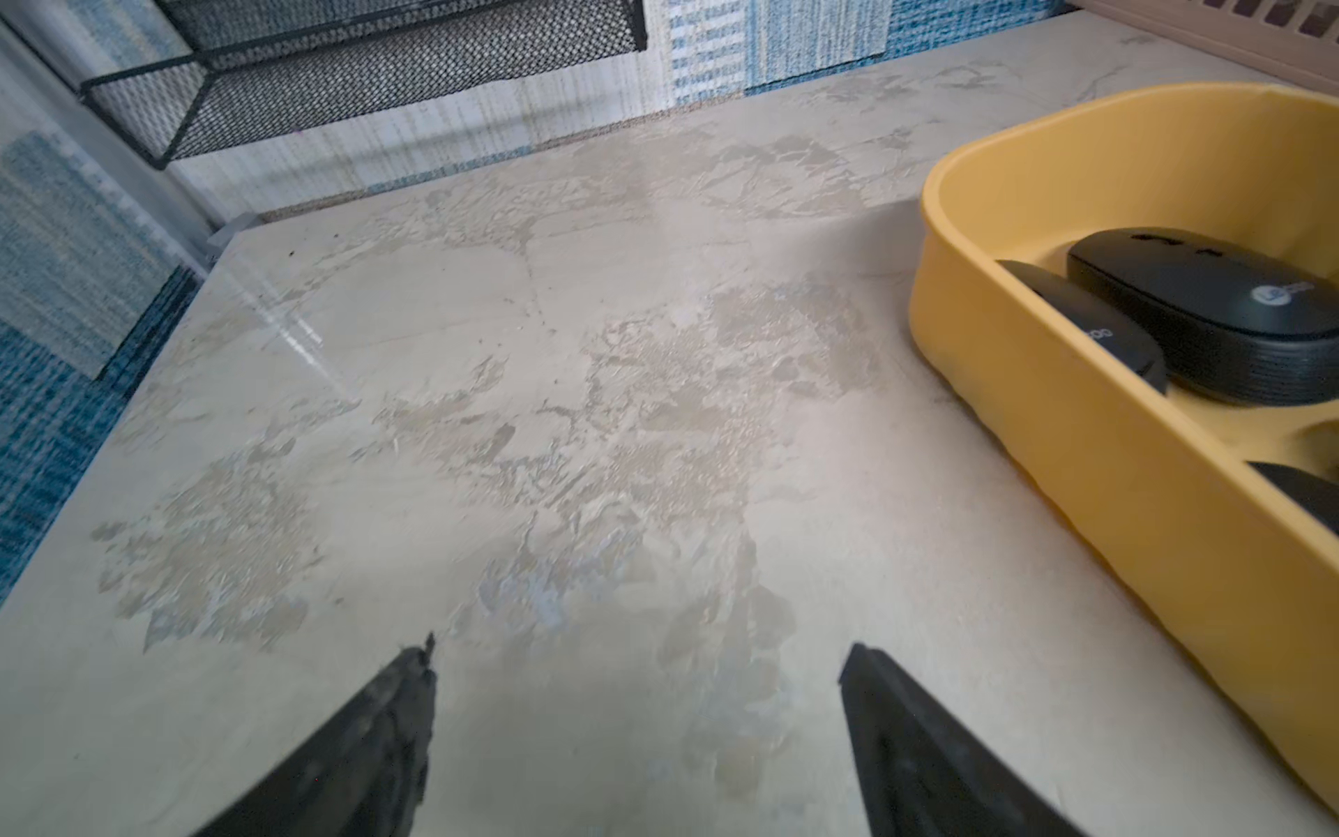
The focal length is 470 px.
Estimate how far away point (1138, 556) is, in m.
0.137
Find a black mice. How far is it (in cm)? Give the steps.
Location: (1109, 326)
Opposite edges: (1031, 264), (1165, 372)
Size in pixels = √((1165 - 1031)² + (372 - 264)²) = 172 px
Real size ≈ 6.5 cm
Depth = focal length × real size / size in pixels = 470 × 6.5 / 172 = 17.8 cm
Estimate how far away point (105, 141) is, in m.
0.348
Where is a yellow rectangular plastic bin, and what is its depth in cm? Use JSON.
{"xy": [1160, 155], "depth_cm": 20.9}
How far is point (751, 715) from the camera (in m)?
0.147
